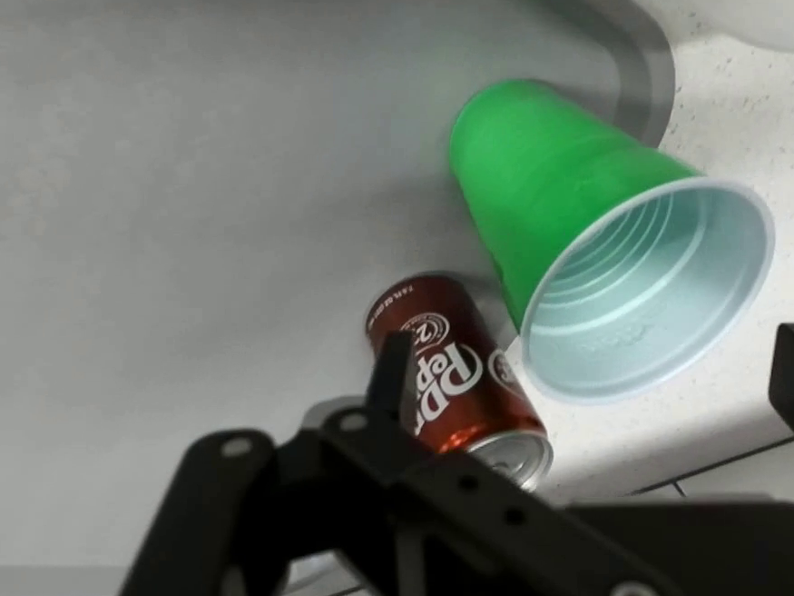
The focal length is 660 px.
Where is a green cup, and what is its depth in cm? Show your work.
Location: (631, 242)
Edges: (466, 199), (725, 330)
Size in pixels = sqrt((725 - 466)^2 + (330 - 199)^2) = 290 px
True size ≈ 11.0 cm
Distance from the camera = focal length * true size / size in pixels = 660 * 11.0 / 290 = 25.0 cm
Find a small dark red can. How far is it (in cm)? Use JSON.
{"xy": [469, 412], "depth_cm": 26.2}
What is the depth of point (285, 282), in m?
0.30
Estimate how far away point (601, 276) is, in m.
0.26
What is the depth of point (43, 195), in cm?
24.2
